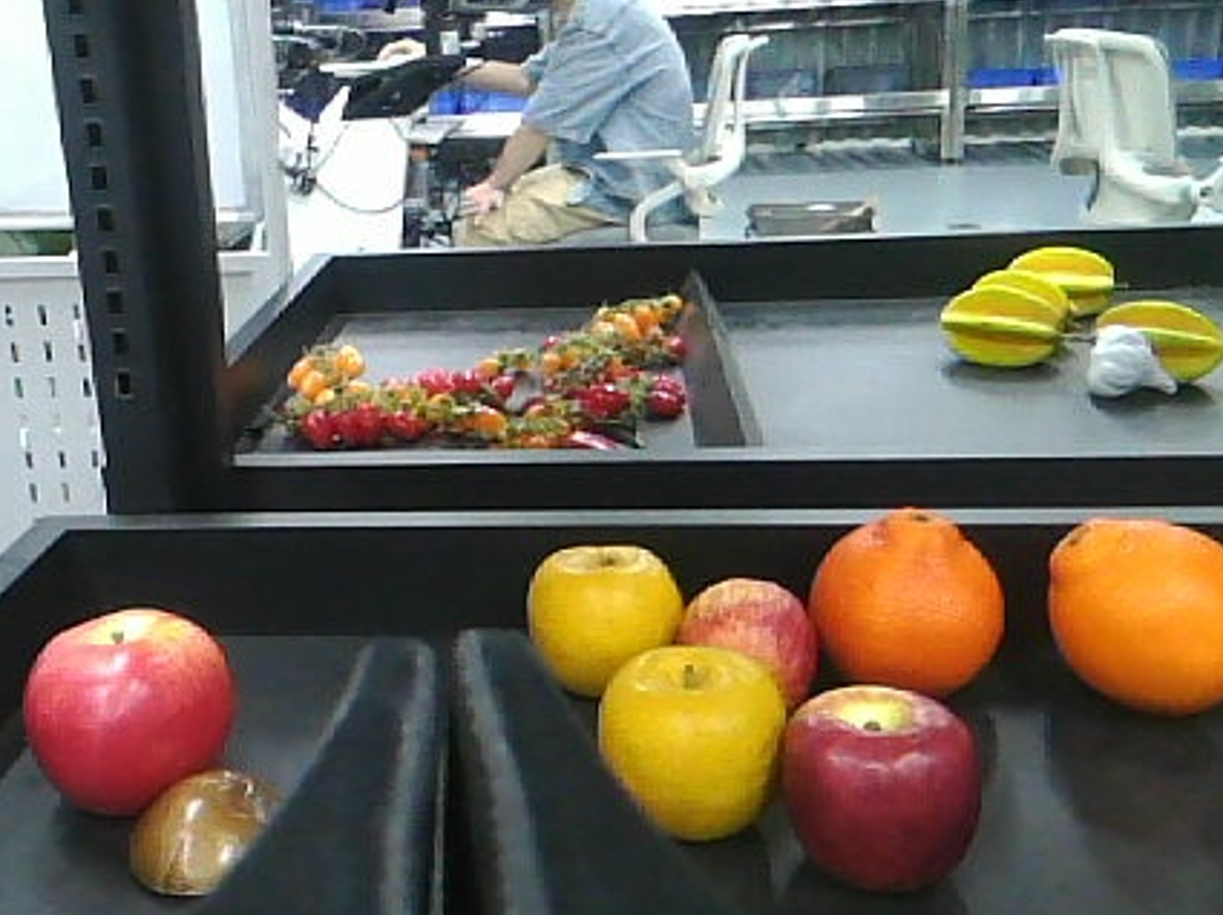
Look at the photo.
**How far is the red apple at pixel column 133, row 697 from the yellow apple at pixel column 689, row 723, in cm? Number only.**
24.4

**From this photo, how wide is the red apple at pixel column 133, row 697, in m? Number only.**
0.093

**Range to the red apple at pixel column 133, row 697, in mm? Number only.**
634

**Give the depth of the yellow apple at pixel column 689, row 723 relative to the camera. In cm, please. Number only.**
60.9

